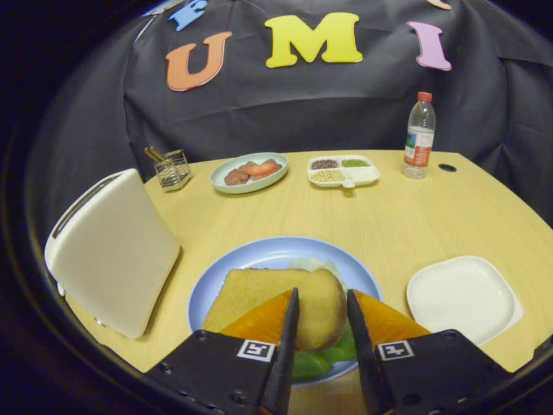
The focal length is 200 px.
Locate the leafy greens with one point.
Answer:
(319, 360)

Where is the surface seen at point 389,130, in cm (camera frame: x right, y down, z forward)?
(41.5, -34.9, 63.5)

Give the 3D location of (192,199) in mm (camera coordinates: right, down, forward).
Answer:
(-217, -22, 482)

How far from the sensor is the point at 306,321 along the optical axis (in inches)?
4.66

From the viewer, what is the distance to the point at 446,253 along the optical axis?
7.78 inches

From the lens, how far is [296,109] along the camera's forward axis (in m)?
0.662

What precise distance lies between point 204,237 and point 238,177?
0.719 ft

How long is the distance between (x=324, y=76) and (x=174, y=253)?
29.62 inches

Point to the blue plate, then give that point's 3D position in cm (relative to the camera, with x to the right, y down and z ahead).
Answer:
(209, 289), at (-8.9, 11.2, 22.2)

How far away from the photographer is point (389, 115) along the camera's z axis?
59.9cm

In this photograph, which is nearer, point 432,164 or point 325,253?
point 325,253

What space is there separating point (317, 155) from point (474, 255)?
0.531 metres

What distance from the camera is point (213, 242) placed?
1.054ft

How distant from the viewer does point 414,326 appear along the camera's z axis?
0.067 m

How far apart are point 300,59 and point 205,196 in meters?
0.633

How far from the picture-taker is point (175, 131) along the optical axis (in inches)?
29.59

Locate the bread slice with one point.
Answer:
(260,287)

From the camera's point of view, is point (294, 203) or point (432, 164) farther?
point (432, 164)

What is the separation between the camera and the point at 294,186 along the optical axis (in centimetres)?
45.4

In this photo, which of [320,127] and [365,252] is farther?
[320,127]
